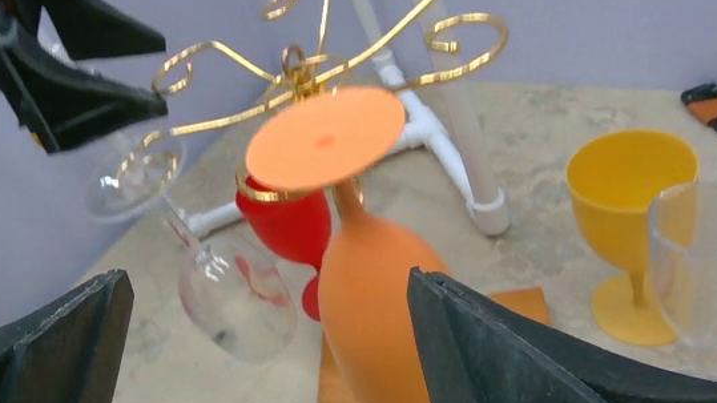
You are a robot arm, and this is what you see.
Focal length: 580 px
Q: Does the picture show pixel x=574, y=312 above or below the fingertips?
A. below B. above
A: A
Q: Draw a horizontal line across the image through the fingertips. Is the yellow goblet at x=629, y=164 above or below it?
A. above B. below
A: A
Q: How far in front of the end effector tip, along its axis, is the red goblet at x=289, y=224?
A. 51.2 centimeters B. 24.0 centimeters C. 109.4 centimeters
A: B
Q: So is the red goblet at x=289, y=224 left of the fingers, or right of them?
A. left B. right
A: B
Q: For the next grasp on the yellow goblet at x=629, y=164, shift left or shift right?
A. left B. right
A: B
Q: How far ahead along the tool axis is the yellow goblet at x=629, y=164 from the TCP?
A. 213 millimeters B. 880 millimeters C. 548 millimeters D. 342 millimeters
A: A
